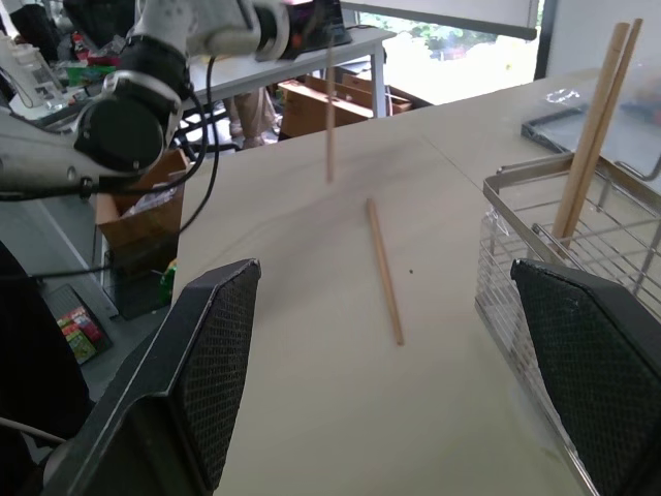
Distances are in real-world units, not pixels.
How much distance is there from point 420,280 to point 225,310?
35.4 cm

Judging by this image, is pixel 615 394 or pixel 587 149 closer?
pixel 615 394

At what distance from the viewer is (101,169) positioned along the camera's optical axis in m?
0.31

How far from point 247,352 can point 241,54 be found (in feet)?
1.28

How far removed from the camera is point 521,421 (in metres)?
0.29

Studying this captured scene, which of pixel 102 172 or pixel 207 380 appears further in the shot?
pixel 102 172

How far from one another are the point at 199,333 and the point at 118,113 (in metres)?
0.31

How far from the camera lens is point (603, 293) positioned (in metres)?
0.07

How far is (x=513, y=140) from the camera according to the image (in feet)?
1.98

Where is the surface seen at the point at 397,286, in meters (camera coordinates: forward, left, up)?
(0.410, -0.072, -0.039)

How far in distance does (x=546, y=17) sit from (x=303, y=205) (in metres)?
0.97

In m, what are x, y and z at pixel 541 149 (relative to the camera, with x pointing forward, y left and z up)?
(0.571, -0.304, 0.139)

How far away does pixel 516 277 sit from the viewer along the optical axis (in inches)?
3.93

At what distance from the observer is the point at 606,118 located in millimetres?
269

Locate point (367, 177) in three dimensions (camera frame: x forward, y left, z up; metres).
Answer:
(0.584, -0.059, 0.101)

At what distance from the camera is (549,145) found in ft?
1.85

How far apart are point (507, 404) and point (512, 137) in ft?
1.45

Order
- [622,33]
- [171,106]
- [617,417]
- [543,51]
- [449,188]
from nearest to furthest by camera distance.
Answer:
1. [617,417]
2. [622,33]
3. [171,106]
4. [449,188]
5. [543,51]

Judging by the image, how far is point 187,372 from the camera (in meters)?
0.06

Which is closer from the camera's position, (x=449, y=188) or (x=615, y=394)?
(x=615, y=394)

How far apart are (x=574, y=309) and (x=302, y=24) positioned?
44.2 cm

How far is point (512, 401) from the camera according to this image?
29.9 cm

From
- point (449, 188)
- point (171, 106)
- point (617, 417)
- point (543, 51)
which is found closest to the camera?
point (617, 417)
